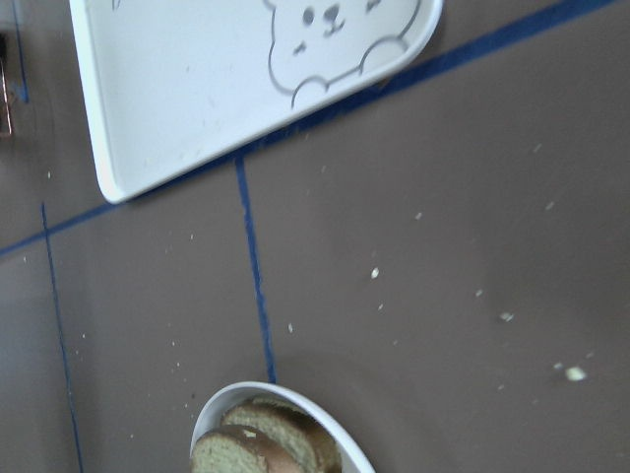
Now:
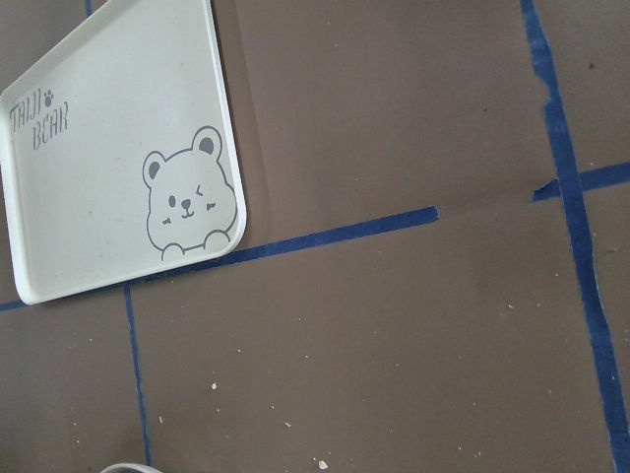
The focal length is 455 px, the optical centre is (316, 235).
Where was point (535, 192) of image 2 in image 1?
out of view
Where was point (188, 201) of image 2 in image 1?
[335, 8]
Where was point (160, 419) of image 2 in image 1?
[290, 327]
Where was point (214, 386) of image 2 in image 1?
[374, 274]
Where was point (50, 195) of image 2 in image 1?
[136, 64]
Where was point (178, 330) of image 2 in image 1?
[317, 203]
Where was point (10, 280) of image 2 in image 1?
[90, 181]
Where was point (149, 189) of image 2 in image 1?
[271, 10]
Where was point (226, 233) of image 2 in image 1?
[402, 37]
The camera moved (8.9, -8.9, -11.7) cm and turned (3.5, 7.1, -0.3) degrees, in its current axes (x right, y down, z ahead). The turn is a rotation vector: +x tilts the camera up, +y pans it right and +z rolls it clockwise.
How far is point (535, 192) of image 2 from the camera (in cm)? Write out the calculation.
Same point in image 1: out of view, so can't triangulate
Estimated depth ≈ 24.9 cm
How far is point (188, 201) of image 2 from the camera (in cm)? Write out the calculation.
Same point in image 1: (335, 8)
Lens distortion: small
With the camera's turn undone = (335, 8) rotated by (-3.5, -7.1, 0.3) degrees = (280, 41)
Disparity in y = 41 - 201 = -160 px
Pixels from centre = 41 - 235 = -194 px
Depth = (focal length · move down - pixels from centre · move ahead) / disparity = (455 · (-8.9) - (-194) · (-11.7)) / (-160) = (-4049.5 - 2269.8) / (-160) = -6319.3 / (-160) = 39.5 cm
